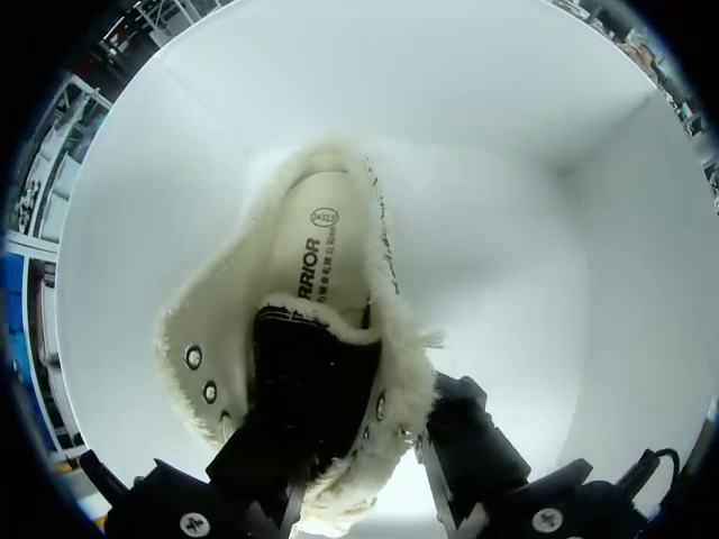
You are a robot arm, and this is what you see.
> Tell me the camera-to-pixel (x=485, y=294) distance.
5.6 in
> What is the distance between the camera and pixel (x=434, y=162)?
6.1 in
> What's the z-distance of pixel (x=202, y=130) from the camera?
4.5 in
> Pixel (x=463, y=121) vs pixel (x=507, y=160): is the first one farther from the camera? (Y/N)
N
